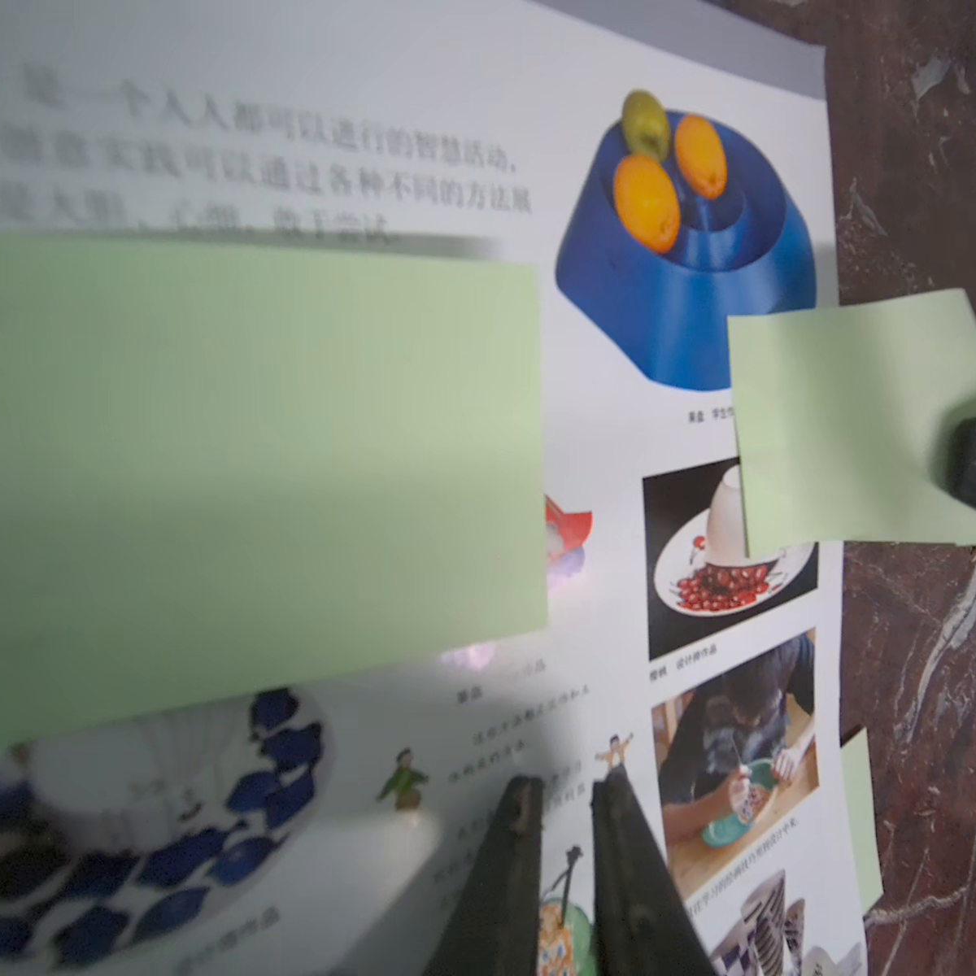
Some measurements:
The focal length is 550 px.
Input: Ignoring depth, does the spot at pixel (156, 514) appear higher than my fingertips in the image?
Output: Yes.
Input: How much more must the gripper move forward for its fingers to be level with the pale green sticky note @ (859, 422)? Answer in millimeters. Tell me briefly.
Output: 52 mm more.
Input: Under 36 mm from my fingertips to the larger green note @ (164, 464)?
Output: No
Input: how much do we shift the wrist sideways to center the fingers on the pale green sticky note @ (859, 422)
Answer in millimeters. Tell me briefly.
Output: 66 mm right, more or less.
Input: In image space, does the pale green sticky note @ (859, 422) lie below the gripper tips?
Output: No.
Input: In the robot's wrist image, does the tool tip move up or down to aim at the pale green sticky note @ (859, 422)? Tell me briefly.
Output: Up in the wrist-cam view.
